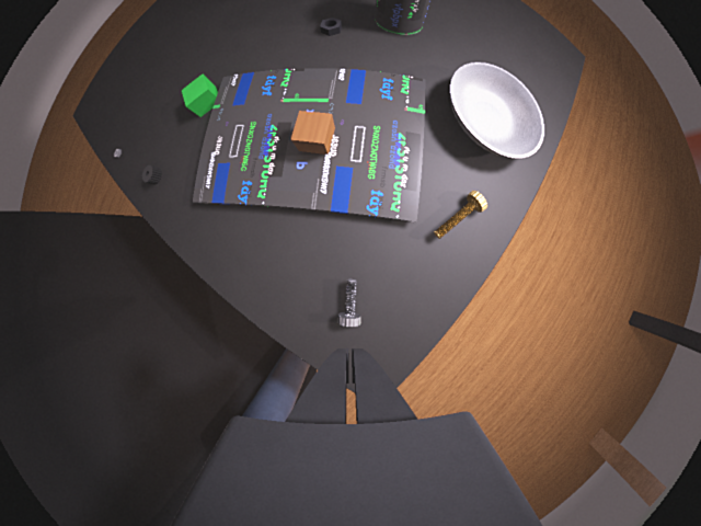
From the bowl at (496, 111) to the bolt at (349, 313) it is 12 in.
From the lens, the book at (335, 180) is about 9 in away.
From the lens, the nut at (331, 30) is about 8 in away.
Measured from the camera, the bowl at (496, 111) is 9 in away.
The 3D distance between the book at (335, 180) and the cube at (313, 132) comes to 2 in.
